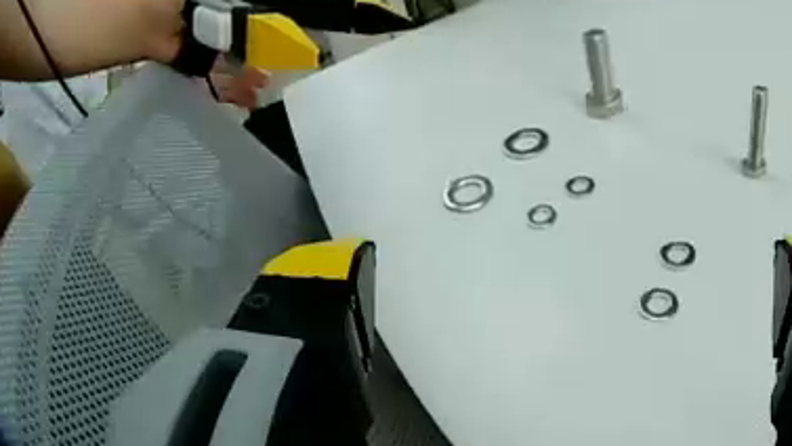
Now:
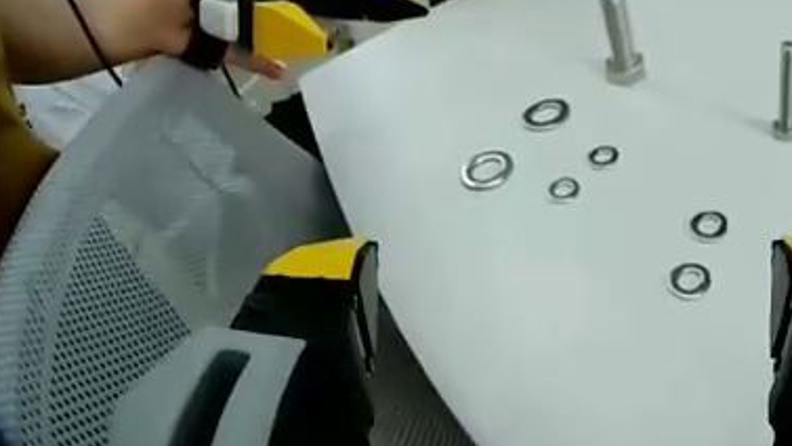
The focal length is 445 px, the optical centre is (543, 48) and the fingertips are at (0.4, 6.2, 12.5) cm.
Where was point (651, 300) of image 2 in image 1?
[622, 324]
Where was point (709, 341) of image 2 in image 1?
[678, 363]
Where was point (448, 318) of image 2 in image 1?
[430, 334]
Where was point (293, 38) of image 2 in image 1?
[284, 51]
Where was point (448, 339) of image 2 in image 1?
[430, 355]
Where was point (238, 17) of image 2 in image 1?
[231, 29]
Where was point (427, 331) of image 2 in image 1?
[411, 346]
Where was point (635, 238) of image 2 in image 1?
[608, 266]
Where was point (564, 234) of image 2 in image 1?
[540, 259]
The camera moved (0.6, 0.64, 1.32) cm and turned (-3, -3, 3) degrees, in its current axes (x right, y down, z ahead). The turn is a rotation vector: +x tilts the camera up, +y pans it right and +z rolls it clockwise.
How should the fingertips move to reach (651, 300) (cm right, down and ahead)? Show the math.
Same point in image 1: (622, 324)
Lens distortion: too large to triangulate
Estimated depth ~ 16.7 cm
Right of the camera ~ 4.7 cm
Down from the camera ~ 11.0 cm
From the fingertips = (right, down, depth) - fingertips = (4.7, 11.0, 16.7) - (0.4, 6.2, 12.5) = (4.3, 4.8, 4.2) cm
Would the fingertips close on that exact spot? no
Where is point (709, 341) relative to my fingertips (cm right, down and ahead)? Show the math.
Same point in image 1: (678, 363)
Lens distortion: too large to triangulate
Estimated depth ~ 14.1 cm
Right of the camera ~ 6.6 cm
Down from the camera ~ 11.8 cm
From the fingertips = (right, down, depth) - fingertips = (6.6, 11.8, 14.1) - (0.4, 6.2, 12.5) = (6.2, 5.6, 1.6) cm
Would the fingertips close on that exact spot? no
